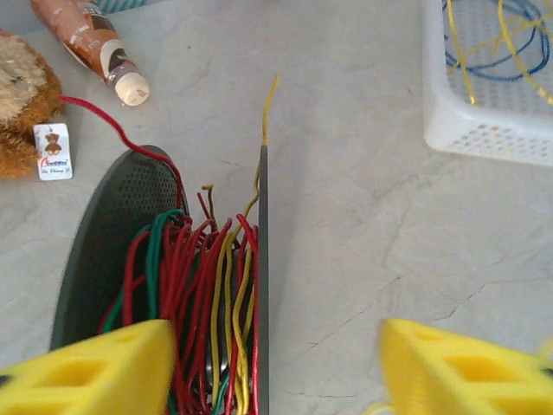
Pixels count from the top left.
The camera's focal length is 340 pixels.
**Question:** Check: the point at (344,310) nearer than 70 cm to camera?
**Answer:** yes

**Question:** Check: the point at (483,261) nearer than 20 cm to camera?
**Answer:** no

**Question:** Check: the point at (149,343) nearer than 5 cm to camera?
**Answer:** no

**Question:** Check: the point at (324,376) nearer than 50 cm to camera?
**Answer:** yes

